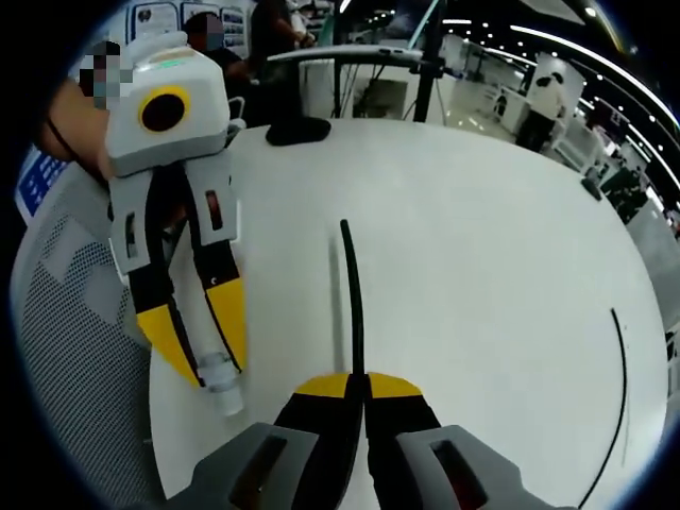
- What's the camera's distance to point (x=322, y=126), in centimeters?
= 28.8
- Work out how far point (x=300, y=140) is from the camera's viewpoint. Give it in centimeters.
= 28.6
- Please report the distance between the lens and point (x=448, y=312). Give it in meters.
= 0.160
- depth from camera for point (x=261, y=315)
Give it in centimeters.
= 15.3
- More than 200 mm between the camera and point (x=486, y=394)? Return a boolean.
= false
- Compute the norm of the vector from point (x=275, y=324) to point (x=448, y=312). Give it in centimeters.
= 13.0
